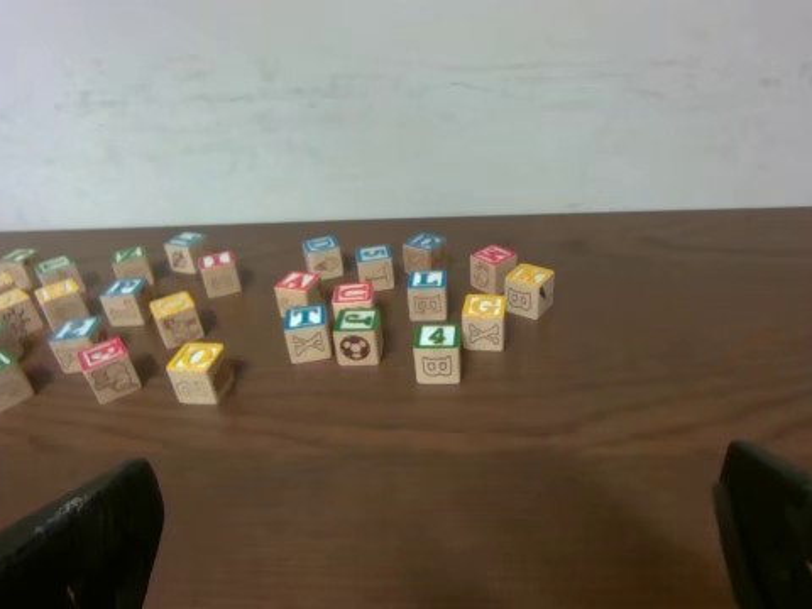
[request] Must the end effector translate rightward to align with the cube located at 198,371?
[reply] no
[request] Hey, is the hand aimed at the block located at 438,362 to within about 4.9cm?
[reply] no
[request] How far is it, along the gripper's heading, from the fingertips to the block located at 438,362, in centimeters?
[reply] around 25cm
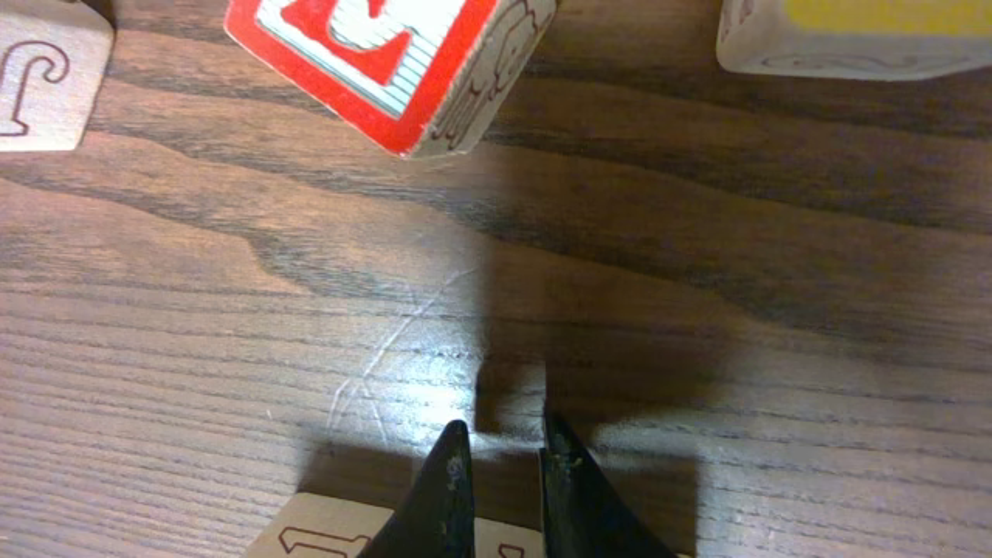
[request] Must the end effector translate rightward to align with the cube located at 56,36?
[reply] no
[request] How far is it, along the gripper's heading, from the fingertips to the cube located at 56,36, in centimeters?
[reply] around 3cm
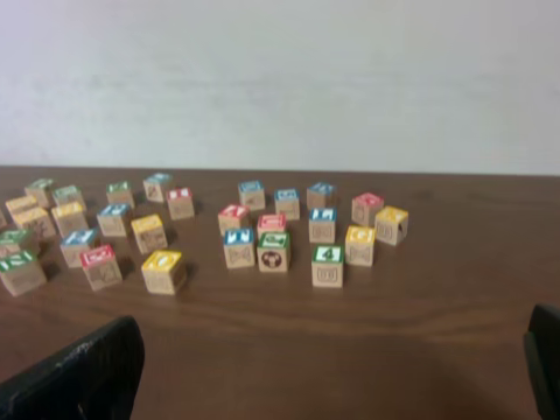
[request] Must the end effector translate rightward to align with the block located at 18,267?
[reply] no
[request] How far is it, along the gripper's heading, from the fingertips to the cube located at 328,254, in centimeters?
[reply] around 25cm
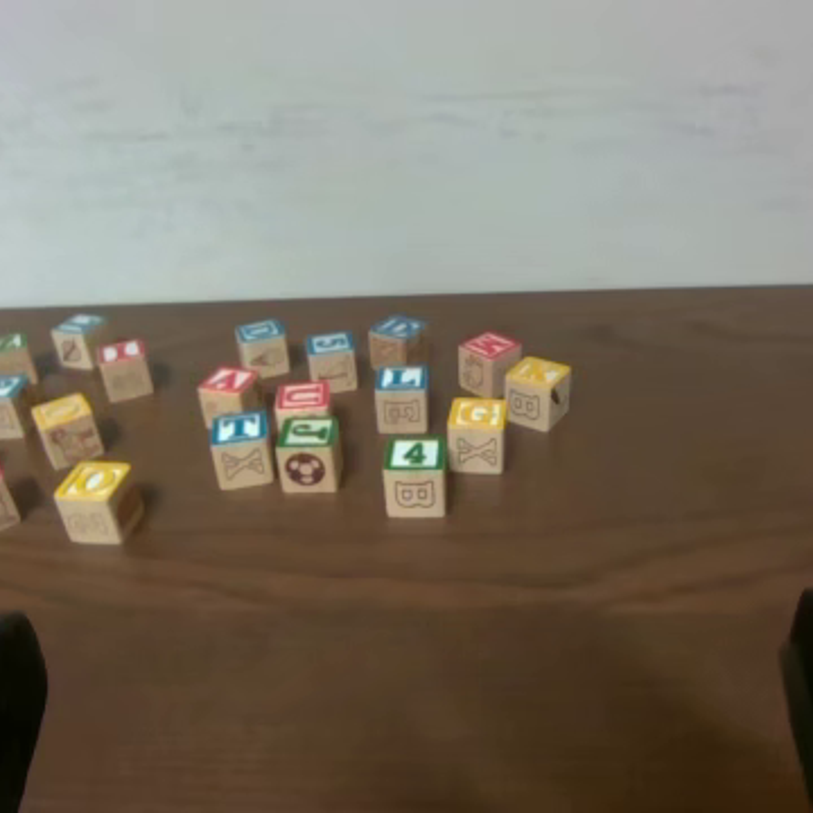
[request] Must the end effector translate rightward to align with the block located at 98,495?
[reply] no
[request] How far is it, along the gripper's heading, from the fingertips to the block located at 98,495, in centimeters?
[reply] around 23cm
